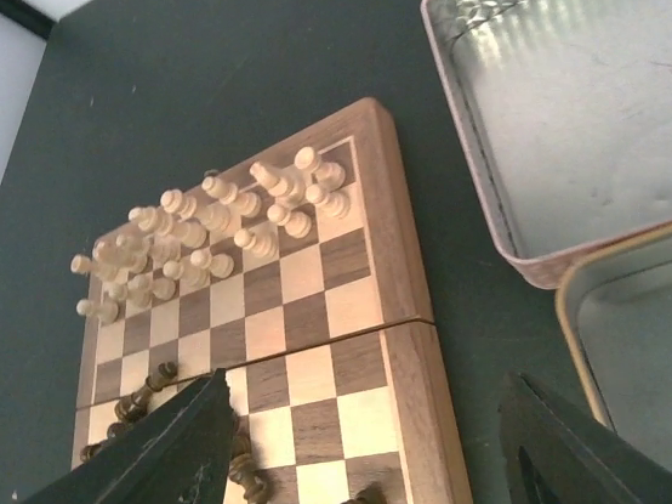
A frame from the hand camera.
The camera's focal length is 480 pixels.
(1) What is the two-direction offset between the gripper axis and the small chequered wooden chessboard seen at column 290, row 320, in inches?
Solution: left by 1.6 in, then down by 3.8 in
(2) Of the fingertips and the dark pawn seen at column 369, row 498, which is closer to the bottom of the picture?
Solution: the dark pawn seen at column 369, row 498
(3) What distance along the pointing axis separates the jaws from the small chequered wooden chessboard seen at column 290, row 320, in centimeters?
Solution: roughly 15.6 cm
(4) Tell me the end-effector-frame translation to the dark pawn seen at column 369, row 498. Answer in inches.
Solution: right by 0.2 in, then down by 5.2 in, then forward by 2.8 in
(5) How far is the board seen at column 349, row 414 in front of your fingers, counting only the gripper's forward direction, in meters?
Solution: roughly 0.105 m
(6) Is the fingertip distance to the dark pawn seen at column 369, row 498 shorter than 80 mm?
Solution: no
